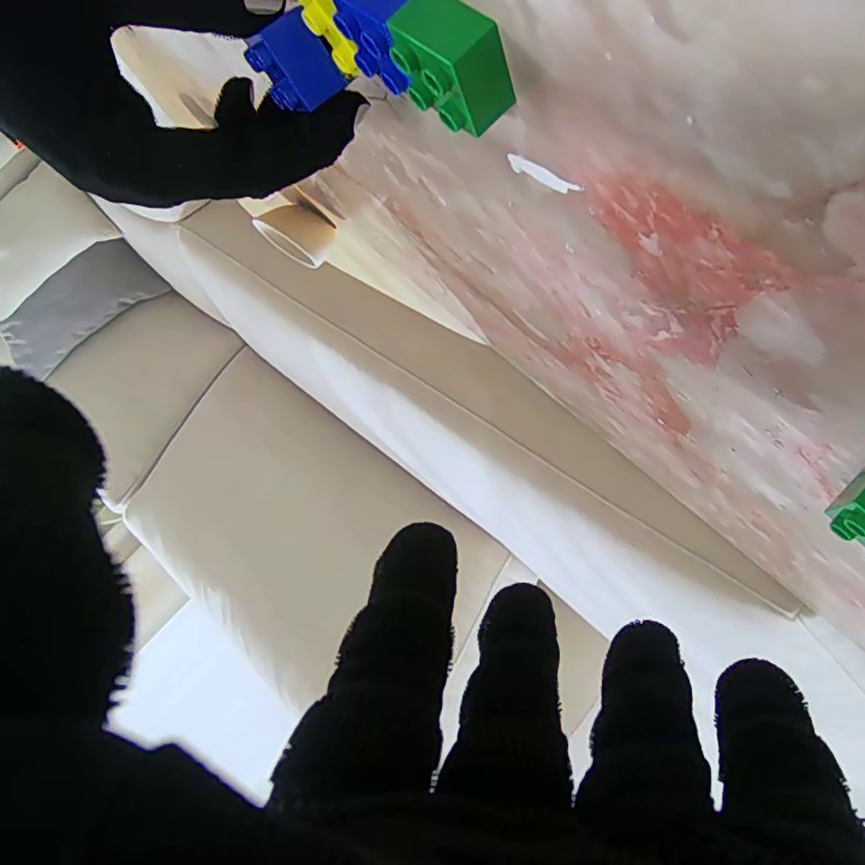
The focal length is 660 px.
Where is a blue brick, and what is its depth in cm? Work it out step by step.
Location: (287, 52)
Edges: (271, 79), (325, 45)
Apparent size = sqrt((325 - 271)^2 + (79 - 45)^2) = 64 px
Real size ≈ 2.5 cm
Distance = focal length * real size / apparent size = 660 * 2.5 / 64 = 25.8 cm
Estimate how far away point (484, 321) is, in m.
0.515
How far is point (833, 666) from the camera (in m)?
0.471
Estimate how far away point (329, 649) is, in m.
0.550
